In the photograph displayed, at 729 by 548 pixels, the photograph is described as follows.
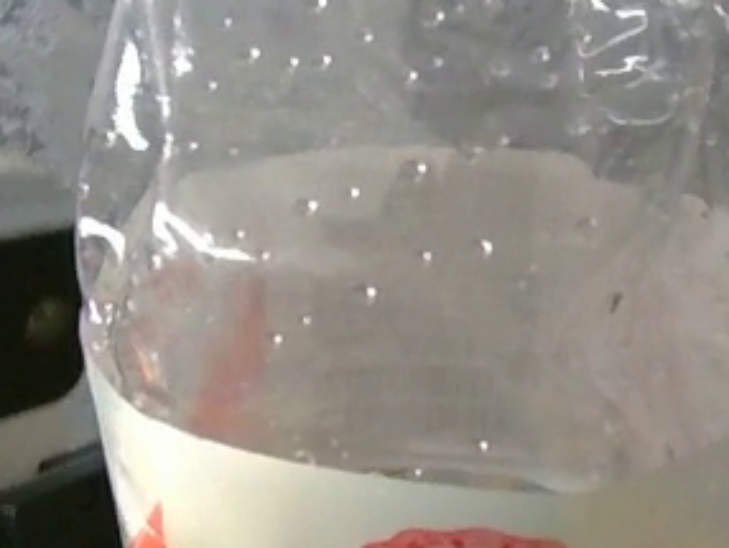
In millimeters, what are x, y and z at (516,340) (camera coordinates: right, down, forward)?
(11, 5, 72)

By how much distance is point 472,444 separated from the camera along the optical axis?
0.225 feet

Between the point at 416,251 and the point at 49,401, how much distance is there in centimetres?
14.2

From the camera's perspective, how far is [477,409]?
70 millimetres

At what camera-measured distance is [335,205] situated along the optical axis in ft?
0.252

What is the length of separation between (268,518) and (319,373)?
0.013 meters

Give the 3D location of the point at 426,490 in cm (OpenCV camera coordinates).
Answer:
(0.4, 1.3, 5.8)

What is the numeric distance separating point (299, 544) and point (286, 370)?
1.4 centimetres

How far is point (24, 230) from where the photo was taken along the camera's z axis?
0.571 ft

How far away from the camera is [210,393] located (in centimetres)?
7.2

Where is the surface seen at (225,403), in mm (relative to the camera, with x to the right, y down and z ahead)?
(-10, 9, 71)

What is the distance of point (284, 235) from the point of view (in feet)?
0.251

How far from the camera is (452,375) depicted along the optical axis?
0.232 feet

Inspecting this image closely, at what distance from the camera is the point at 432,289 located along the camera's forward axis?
0.073 meters

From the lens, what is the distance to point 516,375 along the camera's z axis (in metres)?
0.071
